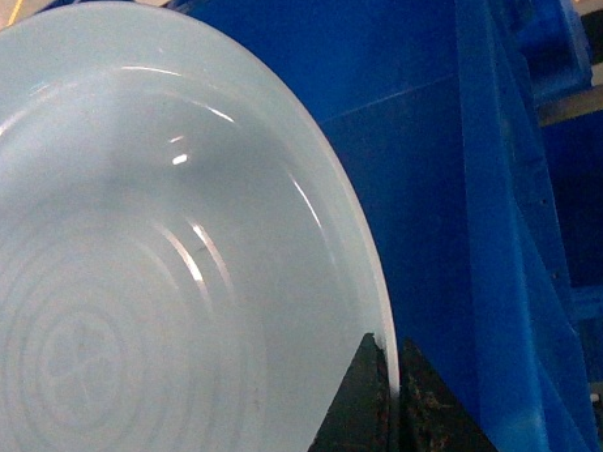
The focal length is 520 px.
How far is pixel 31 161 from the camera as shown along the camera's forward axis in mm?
153

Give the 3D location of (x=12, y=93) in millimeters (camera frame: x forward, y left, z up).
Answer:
(148, 79, 36)

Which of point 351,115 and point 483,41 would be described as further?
point 351,115

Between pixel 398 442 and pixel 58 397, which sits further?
pixel 58 397

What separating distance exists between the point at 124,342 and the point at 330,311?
58 mm

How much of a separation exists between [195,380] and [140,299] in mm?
26

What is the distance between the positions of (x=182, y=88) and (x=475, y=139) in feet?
0.348

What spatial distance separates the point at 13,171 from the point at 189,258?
0.063 meters

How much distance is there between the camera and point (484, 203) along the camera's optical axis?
16.5 cm

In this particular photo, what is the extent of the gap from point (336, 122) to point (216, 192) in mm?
410

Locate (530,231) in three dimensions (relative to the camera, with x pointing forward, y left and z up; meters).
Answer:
(0.165, -0.075, -0.002)

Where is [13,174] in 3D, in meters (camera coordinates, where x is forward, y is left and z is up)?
(0.155, 0.082, 0.015)

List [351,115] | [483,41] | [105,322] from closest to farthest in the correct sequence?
[105,322] < [483,41] < [351,115]

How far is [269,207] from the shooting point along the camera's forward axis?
0.119 meters

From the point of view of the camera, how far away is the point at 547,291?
161 mm

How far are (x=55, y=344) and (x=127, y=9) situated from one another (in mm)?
88

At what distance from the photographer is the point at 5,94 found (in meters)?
0.148

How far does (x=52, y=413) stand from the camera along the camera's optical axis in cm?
14.1

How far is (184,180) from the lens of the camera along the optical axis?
5.29 inches

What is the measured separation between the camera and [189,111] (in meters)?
0.130

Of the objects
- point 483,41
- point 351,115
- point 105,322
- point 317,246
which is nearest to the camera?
point 317,246

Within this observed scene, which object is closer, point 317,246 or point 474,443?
point 474,443

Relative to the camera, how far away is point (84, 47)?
0.137 meters
